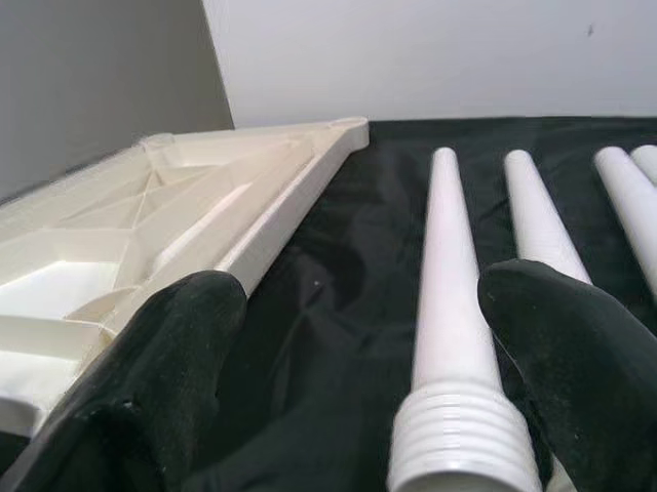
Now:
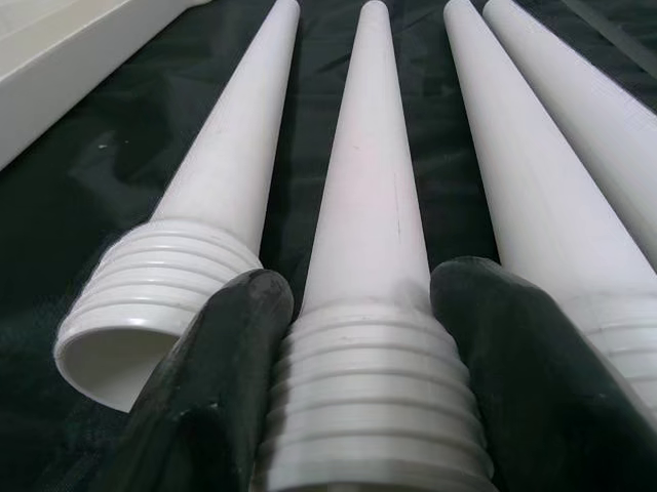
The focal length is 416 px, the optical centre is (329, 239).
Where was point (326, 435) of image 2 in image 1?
out of view
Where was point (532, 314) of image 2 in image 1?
on the gripper
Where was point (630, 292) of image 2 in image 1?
out of view
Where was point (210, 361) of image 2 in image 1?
on the gripper
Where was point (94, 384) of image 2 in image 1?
out of view
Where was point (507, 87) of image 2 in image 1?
out of view
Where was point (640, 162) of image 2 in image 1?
out of view
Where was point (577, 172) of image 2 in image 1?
out of view
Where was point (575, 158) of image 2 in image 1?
out of view
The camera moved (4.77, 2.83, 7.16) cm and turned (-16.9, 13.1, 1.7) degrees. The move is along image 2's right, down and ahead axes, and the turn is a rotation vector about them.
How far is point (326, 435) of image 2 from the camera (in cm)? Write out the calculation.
Same point in image 1: out of view, so can't triangulate
Estimated depth ≈ 6.9 cm
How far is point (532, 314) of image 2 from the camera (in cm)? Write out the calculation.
Same point in image 1: it moves with the camera, so can't triangulate
Estimated depth ≈ 6.3 cm
